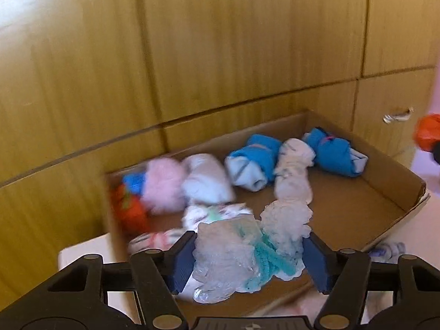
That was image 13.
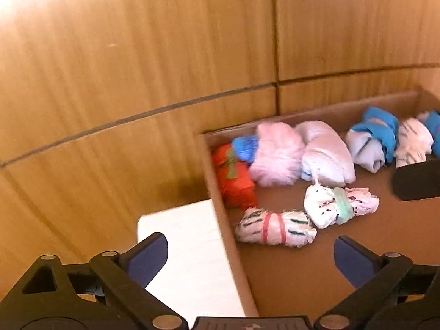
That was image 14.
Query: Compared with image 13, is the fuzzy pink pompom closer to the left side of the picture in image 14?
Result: no
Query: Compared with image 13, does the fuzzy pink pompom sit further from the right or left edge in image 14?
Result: left
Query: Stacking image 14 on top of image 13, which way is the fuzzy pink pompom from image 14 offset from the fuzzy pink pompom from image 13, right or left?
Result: right
